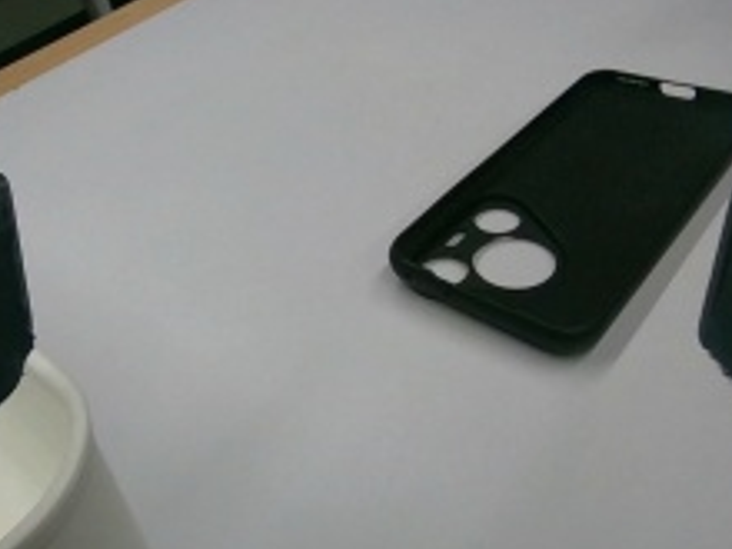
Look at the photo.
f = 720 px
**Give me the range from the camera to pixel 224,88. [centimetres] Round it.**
41 centimetres

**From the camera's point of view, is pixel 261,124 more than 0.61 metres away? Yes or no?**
No

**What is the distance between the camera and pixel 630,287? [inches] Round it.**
10 inches

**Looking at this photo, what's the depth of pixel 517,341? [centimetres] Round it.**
24 centimetres

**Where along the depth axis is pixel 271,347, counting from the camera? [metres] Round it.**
0.25 metres

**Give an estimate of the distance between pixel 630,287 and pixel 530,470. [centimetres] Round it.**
8 centimetres

